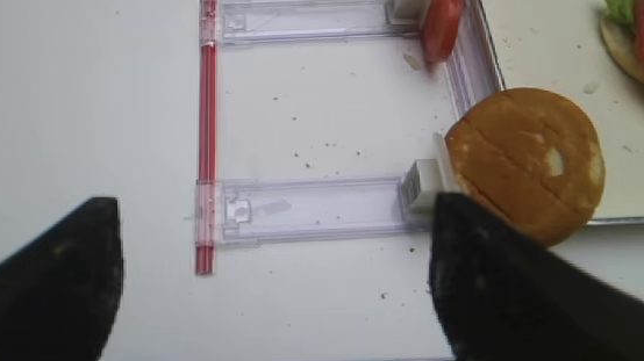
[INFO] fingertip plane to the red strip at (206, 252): 6.7 in
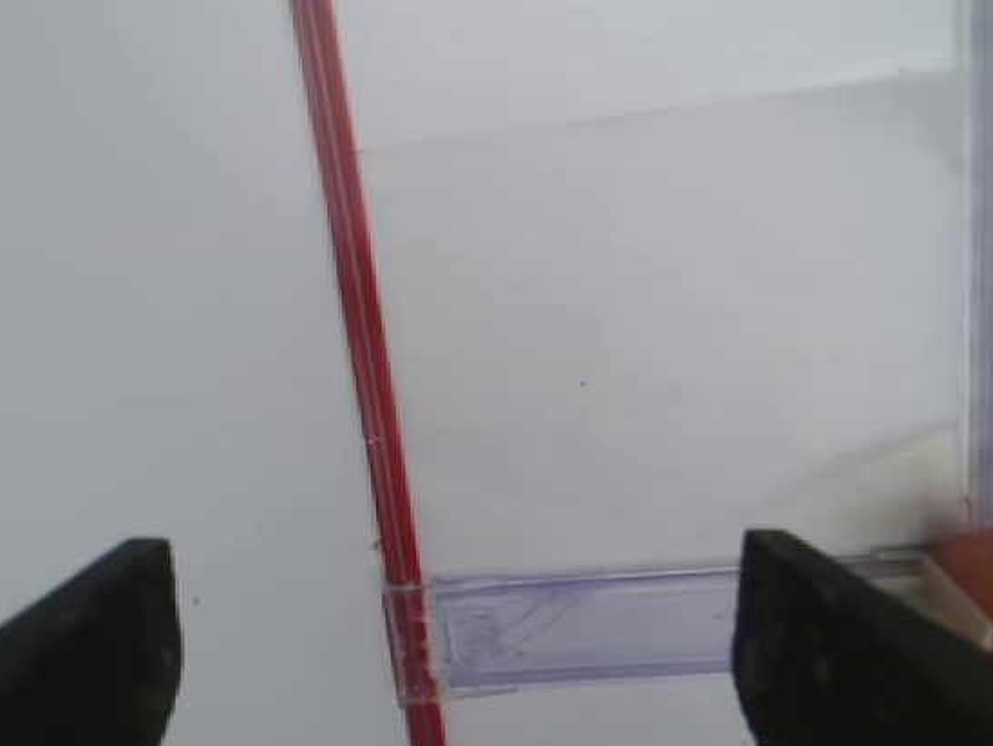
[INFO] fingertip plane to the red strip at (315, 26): 5.7 in
